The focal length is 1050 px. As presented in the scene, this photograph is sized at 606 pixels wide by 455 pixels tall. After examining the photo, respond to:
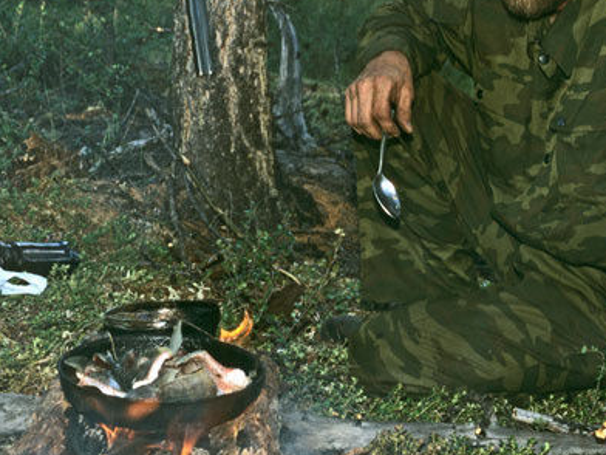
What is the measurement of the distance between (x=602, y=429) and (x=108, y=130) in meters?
4.32

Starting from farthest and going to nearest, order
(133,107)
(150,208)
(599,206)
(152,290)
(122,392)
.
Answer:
(133,107)
(150,208)
(152,290)
(599,206)
(122,392)

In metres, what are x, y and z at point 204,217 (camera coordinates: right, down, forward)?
(-0.51, -0.05, 5.42)

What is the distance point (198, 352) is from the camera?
3.26 m

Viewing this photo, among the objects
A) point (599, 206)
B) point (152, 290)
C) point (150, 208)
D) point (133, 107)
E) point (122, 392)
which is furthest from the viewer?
point (133, 107)

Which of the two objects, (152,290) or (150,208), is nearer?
(152,290)

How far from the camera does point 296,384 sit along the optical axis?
4.27 meters

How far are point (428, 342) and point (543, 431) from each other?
571mm

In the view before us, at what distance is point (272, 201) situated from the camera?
559cm

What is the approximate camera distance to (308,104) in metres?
9.29

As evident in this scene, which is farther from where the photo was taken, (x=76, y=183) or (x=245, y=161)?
(x=76, y=183)

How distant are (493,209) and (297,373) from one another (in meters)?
1.05

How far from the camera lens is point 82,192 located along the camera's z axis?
637cm

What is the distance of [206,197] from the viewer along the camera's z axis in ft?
17.6

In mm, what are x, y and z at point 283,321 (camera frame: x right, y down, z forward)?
(-90, 436, 4874)

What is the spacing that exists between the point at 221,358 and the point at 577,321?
142 cm

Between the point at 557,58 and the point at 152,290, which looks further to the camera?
the point at 152,290

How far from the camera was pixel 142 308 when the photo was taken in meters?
3.83

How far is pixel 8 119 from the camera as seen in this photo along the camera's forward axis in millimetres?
7049

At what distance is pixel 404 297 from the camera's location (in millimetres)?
4513

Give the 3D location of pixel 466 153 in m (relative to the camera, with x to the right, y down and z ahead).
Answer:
(0.68, -0.30, 4.35)

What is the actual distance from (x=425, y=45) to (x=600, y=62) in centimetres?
77

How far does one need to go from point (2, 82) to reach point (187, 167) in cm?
366
